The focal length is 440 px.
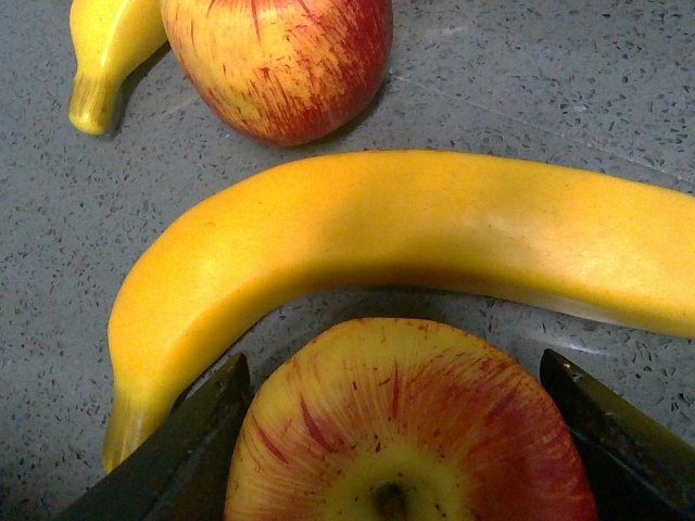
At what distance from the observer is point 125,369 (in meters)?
0.125

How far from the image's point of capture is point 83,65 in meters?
0.183

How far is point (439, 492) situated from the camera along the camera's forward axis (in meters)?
0.066

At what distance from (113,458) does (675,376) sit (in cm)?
16.0

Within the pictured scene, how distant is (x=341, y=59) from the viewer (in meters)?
0.122

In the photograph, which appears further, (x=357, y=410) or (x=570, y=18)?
(x=570, y=18)

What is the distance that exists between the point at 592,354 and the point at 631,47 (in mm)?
110

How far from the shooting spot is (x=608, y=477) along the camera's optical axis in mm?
73

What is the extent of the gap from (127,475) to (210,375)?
0.078 metres

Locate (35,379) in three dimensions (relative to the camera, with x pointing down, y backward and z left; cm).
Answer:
(4.2, -15.9, 11.6)

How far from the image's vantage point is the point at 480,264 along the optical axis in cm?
10.7

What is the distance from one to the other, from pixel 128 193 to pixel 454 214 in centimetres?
13.9

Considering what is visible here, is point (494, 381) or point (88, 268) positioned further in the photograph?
point (88, 268)

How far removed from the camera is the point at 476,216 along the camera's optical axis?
106mm

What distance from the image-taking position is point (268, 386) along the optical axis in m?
0.078

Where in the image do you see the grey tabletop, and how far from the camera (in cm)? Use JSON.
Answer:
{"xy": [544, 64], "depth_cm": 15.5}

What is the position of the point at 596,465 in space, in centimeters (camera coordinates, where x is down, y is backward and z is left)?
(3.5, -7.6, -4.4)
